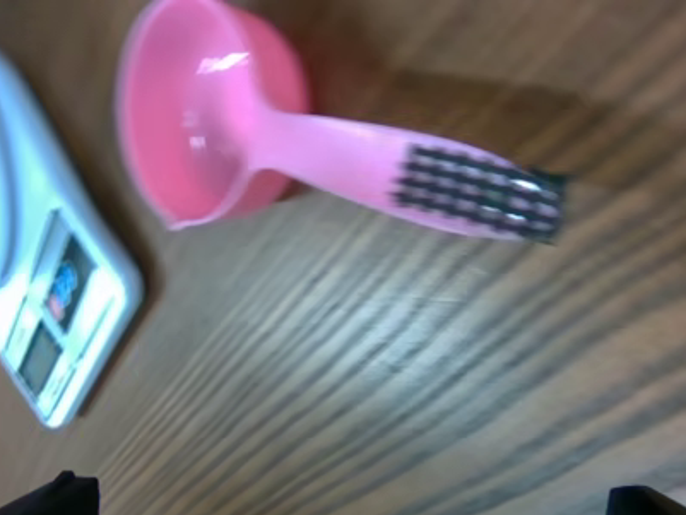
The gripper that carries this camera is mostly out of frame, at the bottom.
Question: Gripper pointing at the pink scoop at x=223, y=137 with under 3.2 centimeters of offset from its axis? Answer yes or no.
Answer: no

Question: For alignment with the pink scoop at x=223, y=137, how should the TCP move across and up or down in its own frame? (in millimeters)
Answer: left by 47 millimeters and up by 44 millimeters

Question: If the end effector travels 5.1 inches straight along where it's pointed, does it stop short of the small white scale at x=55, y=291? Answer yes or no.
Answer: yes

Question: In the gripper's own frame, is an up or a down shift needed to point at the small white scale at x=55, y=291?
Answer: down

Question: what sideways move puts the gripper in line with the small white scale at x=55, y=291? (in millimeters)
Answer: left by 159 millimeters

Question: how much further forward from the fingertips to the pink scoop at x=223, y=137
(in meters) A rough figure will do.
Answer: 0.14 meters

